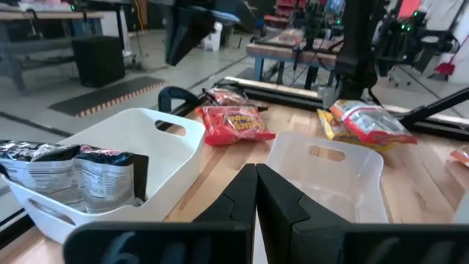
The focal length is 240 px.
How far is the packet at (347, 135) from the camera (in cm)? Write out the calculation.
True size ~ 13.6 cm
Endpoints: (320, 121), (381, 152)
Size in the image = sqrt((381 - 320)**2 + (152 - 121)**2) = 68 px
Depth = focal length * true size / size in the image = 240 * 13.6 / 68 = 48.0 cm
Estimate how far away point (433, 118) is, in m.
0.61
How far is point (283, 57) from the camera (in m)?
1.60
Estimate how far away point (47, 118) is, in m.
2.25
